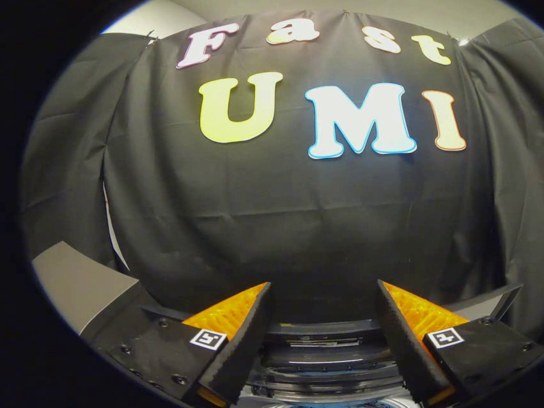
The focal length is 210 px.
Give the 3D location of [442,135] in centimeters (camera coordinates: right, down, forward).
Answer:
(60.0, -30.4, 53.6)

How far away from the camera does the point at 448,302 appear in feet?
1.969

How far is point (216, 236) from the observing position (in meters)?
0.766

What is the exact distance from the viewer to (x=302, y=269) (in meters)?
0.709

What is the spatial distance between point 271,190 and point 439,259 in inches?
28.43

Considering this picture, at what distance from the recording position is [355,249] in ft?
2.152

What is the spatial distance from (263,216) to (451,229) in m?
0.723

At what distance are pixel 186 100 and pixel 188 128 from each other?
15.5cm

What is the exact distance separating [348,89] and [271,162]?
409mm

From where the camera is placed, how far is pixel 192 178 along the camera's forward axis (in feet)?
2.486

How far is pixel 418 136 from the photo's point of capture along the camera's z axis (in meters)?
0.561

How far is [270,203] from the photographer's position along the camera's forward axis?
0.712 meters

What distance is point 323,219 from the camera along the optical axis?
26.41 inches

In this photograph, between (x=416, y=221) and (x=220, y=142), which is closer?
(x=416, y=221)

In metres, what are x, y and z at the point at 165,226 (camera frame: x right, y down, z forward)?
(-0.452, 0.102, 0.786)

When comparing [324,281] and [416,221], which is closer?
[416,221]

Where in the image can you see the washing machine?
[328, 363]
